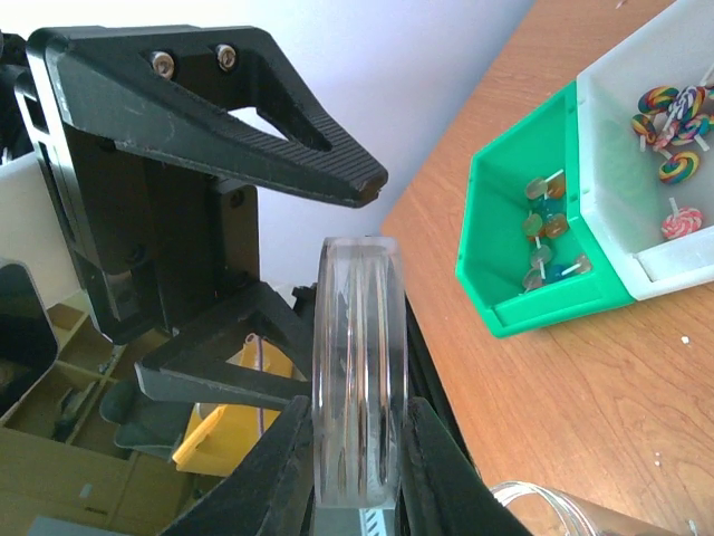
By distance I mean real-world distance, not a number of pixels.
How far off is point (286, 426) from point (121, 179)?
9.4 cm

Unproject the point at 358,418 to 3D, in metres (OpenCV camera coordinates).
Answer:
(0.000, 0.028, 0.080)

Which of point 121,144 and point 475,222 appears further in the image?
point 475,222

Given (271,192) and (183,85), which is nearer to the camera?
(183,85)

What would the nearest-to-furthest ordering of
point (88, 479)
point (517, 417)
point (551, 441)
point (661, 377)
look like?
point (661, 377) < point (551, 441) < point (517, 417) < point (88, 479)

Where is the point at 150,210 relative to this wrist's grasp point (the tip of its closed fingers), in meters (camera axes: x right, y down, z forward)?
(-0.069, -0.052, 0.047)

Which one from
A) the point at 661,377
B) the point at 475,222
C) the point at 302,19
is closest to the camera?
the point at 661,377

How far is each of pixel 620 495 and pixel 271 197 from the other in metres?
0.69

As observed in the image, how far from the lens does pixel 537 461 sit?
0.32m

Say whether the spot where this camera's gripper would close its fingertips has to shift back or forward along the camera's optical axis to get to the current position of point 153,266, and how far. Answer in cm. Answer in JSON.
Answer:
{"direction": "forward", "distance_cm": 6.0}

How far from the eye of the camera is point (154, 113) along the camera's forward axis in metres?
0.10

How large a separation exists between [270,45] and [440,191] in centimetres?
54.9

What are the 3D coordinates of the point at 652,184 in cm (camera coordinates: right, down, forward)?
(21.9, -6.1, 32.3)

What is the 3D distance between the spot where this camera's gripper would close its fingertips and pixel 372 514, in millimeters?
433

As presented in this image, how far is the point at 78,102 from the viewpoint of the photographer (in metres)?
0.10

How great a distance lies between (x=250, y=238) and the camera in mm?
187

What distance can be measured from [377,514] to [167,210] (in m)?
0.42

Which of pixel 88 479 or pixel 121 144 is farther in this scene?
pixel 88 479

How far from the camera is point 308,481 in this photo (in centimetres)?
8.4

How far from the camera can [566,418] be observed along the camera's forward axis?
0.32 meters

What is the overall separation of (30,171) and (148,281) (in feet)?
0.17

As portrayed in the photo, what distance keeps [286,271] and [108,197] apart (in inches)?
30.59

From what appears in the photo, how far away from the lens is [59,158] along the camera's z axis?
0.12 m

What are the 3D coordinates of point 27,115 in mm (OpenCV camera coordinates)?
(-91, -42, 120)

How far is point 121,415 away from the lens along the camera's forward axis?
2563 millimetres

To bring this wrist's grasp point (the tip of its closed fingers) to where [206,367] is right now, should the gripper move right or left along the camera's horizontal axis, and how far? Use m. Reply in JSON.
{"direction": "left", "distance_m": 0.055}

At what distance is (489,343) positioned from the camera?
41.9cm
